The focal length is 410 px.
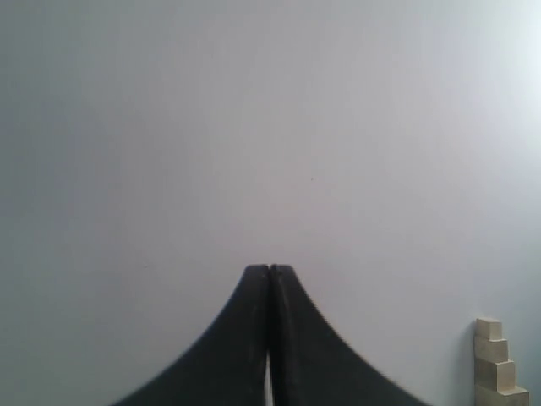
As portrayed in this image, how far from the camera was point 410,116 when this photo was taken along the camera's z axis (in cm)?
93.8

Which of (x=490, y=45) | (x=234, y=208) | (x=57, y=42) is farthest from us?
(x=490, y=45)

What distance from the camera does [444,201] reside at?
0.975 m

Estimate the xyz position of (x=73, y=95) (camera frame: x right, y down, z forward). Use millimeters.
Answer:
(-306, -139, 659)

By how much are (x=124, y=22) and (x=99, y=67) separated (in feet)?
0.288

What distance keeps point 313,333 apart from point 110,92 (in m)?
0.681

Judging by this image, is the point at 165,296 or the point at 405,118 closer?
the point at 165,296

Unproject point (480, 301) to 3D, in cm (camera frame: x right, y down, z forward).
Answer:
(51.3, 28.5, 101.9)

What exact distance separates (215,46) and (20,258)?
1.534ft

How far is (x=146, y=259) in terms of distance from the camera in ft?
2.290

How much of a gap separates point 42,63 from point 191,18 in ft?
0.831

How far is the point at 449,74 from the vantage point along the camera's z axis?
0.990 metres

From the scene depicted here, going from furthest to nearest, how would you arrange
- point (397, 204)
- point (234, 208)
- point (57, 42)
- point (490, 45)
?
point (490, 45), point (397, 204), point (234, 208), point (57, 42)

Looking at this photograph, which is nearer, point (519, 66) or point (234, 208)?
point (234, 208)

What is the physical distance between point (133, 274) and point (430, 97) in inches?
29.21

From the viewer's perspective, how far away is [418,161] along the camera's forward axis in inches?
37.24

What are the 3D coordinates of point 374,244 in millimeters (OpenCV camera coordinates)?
(225, 128, 892)

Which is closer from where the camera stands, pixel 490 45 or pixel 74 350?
pixel 74 350

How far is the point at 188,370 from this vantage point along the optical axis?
67mm

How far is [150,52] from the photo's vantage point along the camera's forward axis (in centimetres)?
70.8

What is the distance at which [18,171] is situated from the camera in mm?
626

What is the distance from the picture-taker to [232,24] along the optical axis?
0.768 metres

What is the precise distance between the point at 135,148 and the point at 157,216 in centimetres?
12.0
